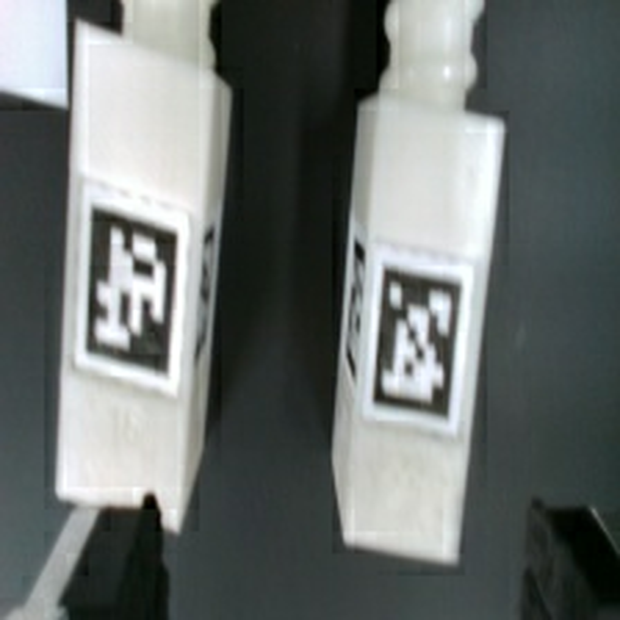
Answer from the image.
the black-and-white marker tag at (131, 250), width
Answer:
2.3 centimetres.
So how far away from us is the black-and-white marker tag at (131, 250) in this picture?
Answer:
10.0 centimetres.
